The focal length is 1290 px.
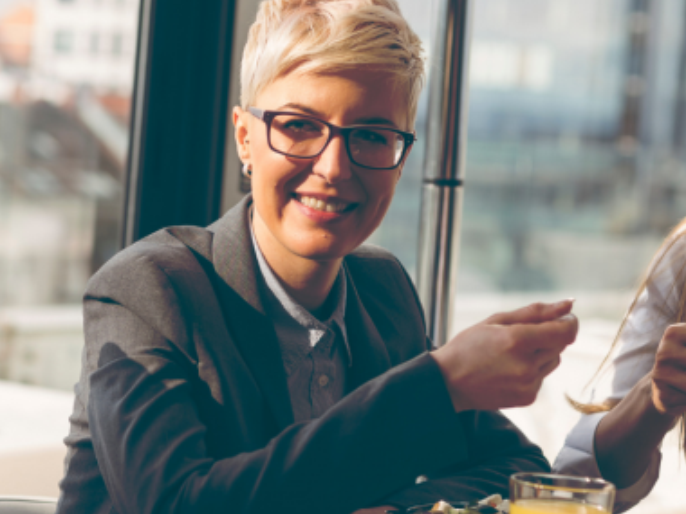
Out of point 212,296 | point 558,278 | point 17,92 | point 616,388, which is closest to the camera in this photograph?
point 212,296

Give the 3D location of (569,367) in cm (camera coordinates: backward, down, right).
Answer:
(-466, 40, 82)

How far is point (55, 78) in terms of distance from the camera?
8.68 feet

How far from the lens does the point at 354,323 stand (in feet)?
5.55

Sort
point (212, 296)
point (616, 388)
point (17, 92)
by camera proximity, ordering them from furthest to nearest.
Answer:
point (17, 92), point (616, 388), point (212, 296)

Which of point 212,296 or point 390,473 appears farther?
point 212,296

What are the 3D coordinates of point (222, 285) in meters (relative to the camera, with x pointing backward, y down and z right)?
(-1.53, 0.03, -0.14)

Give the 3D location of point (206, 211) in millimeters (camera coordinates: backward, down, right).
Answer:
(-2355, -82, -249)

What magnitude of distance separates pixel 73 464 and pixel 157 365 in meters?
0.18

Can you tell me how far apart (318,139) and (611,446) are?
21.7 inches

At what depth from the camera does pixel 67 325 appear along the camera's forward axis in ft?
9.64

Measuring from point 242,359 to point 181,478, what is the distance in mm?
255

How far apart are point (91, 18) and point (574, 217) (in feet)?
17.2

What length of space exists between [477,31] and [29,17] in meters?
0.91

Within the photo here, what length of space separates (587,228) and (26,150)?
5059 millimetres

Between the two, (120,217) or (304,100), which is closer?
(304,100)

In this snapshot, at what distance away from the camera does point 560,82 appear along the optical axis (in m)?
7.45

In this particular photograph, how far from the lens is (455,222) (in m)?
2.39

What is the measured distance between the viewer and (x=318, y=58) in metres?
1.51

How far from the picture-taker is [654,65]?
780cm

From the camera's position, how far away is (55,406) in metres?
2.97

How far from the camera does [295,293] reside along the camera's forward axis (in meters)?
1.62

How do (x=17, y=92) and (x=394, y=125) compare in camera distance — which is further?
(x=17, y=92)
